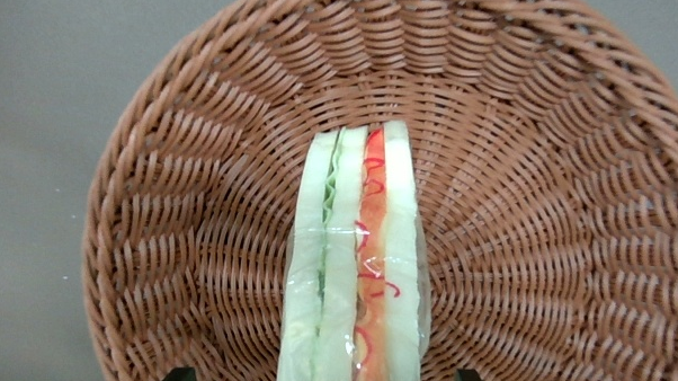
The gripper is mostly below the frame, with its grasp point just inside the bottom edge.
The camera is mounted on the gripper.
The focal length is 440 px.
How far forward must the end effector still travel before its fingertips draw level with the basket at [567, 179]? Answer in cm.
About 8.0 centimeters.
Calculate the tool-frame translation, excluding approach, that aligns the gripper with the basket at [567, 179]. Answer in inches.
Right: 4.8 inches, up: 2.7 inches.
